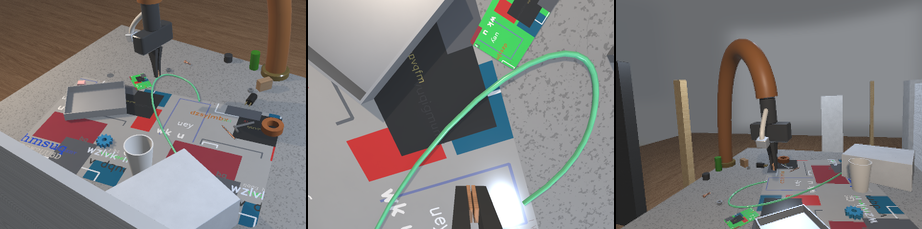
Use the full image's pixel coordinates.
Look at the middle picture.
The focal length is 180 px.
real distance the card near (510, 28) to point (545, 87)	7.2 centimeters
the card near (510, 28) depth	17.2 centimeters
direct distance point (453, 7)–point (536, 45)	9.0 centimeters
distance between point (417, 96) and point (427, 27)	7.0 centimeters
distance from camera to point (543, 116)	19.8 centimeters
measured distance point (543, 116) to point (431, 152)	13.5 centimeters
